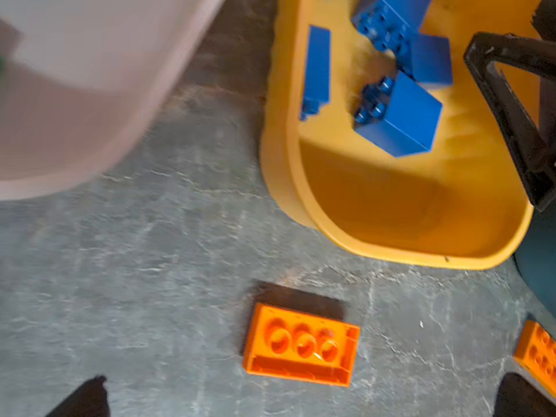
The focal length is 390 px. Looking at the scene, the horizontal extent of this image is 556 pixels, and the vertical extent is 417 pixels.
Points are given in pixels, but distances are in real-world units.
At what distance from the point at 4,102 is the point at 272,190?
0.13 m

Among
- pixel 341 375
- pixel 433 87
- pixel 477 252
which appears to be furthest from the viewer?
pixel 433 87

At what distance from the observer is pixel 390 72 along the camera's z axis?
0.848 feet

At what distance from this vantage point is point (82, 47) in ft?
0.61

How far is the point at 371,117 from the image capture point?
0.23m

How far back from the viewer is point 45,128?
0.18 metres

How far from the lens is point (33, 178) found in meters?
0.13

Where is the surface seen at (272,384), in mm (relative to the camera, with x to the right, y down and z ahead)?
(-2, 90, 228)

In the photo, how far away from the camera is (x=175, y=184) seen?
20.7 cm

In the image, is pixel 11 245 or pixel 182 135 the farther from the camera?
pixel 182 135

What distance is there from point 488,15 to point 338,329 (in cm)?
22.4

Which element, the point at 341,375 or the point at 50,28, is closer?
the point at 50,28

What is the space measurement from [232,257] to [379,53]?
0.520 ft

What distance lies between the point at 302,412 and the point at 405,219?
128 millimetres

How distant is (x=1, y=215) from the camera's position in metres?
0.18

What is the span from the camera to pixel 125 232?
0.20 m

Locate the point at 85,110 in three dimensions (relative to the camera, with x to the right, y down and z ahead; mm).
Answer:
(-90, -44, 188)

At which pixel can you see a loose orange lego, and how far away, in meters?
(301, 350), 0.226 meters
